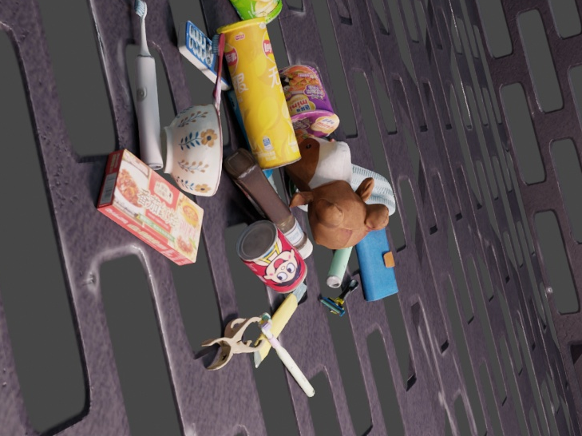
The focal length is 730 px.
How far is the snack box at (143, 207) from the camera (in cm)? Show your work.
Opposite edges: (104, 174), (199, 242)
Physical size parallel to the image plane ≈ 13.6 cm
Size in the image = sqrt((199 - 104)^2 + (242 - 174)^2) = 117 px
Depth = focal length * physical size / size in the image = 730 * 13.6 / 117 = 84.9 cm
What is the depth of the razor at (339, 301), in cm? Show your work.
Opposite edges: (320, 302), (358, 281)
Physical size parallel to the image plane ≈ 7.3 cm
Size in the image = sqrt((358 - 320)^2 + (302 - 281)^2) = 43 px
Depth = focal length * physical size / size in the image = 730 * 7.3 / 43 = 123.9 cm
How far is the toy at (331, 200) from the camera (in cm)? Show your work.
Opposite edges: (298, 139), (364, 237)
Physical size parallel to the image plane ≈ 17.6 cm
Size in the image = sqrt((364 - 298)^2 + (237 - 139)^2) = 118 px
Depth = focal length * physical size / size in the image = 730 * 17.6 / 118 = 108.9 cm
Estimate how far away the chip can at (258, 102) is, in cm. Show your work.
Opposite edges: (240, 20), (279, 167)
Physical size parallel to the image plane ≈ 22.0 cm
Size in the image = sqrt((279 - 240)^2 + (167 - 20)^2) = 152 px
Depth = focal length * physical size / size in the image = 730 * 22.0 / 152 = 105.7 cm
